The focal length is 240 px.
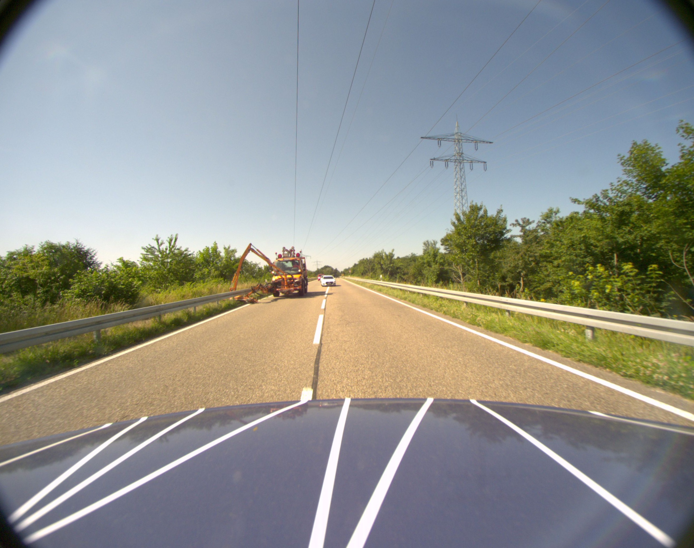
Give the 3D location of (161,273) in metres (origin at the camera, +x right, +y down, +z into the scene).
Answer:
(-15.14, -0.29, 19.79)

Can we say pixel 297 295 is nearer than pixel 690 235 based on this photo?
No

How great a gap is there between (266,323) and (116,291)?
290 inches

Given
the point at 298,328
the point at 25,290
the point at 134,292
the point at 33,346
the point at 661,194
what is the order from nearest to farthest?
the point at 33,346, the point at 298,328, the point at 661,194, the point at 134,292, the point at 25,290

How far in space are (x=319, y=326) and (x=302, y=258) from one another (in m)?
12.5

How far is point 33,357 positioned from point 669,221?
1653cm

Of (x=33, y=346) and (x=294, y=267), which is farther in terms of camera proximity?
(x=294, y=267)

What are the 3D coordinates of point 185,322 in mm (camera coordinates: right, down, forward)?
(-5562, 1545, 8331)

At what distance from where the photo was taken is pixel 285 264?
17.8m

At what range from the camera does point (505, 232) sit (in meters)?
20.4

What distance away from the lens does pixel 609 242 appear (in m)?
8.49

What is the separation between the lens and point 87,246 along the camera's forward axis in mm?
28418

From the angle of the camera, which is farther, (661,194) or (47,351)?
(661,194)

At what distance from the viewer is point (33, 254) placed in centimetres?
1508

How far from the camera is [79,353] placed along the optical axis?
501cm

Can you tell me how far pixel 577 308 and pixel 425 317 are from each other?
4579 mm

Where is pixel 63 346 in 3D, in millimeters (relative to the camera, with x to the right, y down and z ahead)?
(-5529, 1358, 4726)

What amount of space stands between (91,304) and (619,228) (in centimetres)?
2026

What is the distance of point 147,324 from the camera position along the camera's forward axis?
723 cm

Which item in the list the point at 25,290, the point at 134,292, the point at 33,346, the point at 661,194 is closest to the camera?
the point at 33,346

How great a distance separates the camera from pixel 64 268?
16.2 m

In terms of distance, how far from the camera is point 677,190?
7.27m

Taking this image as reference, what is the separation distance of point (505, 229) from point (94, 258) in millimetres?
45308
